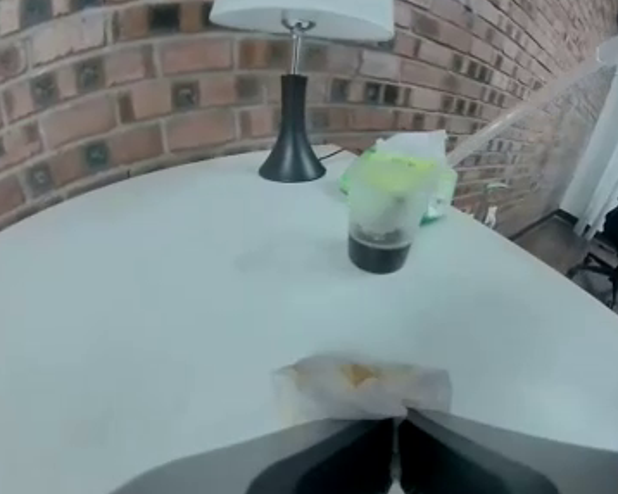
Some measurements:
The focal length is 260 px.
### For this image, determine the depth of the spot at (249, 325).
about 17.0 cm

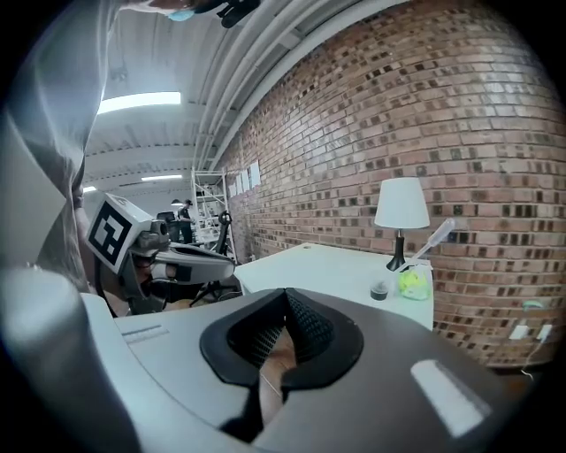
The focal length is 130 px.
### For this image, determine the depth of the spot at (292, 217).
about 114.5 cm

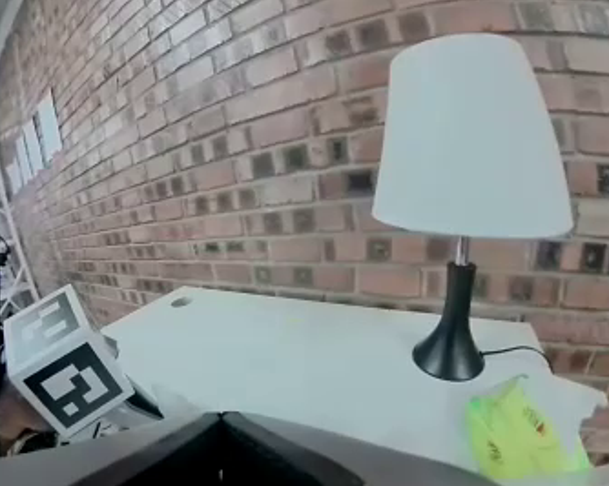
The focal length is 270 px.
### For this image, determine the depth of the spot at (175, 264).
about 74.0 cm

